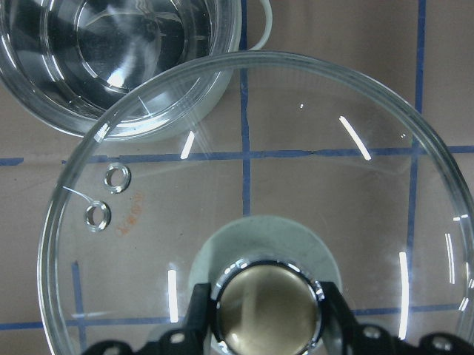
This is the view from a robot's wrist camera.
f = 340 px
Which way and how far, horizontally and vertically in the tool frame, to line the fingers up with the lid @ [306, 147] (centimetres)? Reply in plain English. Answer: To center the lid @ [306, 147] on the tool axis, the gripper moves 8.0 cm to the right and 6.4 cm up.
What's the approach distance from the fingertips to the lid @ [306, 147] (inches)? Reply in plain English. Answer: Along where the gripper points, the separation between its tips and the lid @ [306, 147] is 12.6 in.
